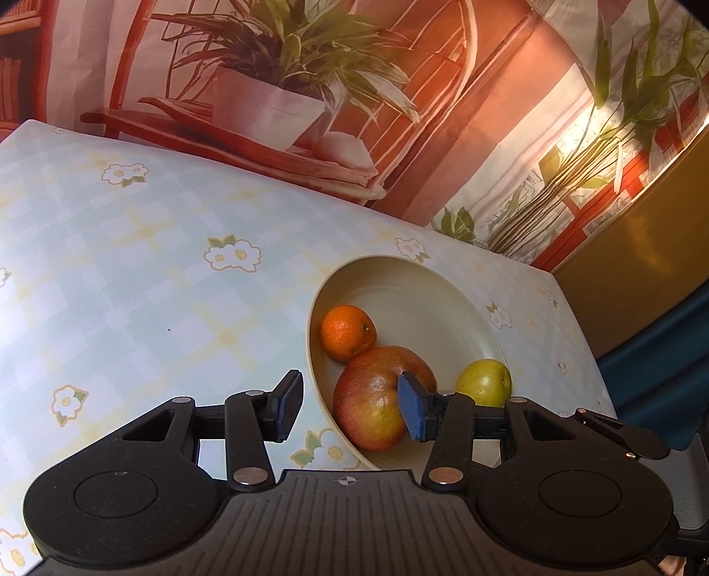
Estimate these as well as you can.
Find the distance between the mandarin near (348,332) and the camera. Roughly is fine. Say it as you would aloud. two hundred eleven millimetres
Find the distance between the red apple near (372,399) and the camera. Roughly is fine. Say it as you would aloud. one hundred sixty-seven millimetres
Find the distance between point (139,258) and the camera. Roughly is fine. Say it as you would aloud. two hundred two millimetres
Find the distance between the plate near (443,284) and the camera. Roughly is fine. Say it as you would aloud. two hundred ninety-nine millimetres
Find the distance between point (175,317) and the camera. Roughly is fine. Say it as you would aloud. one hundred ninety-four millimetres
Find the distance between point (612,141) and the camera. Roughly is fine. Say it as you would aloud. three hundred ninety-two millimetres
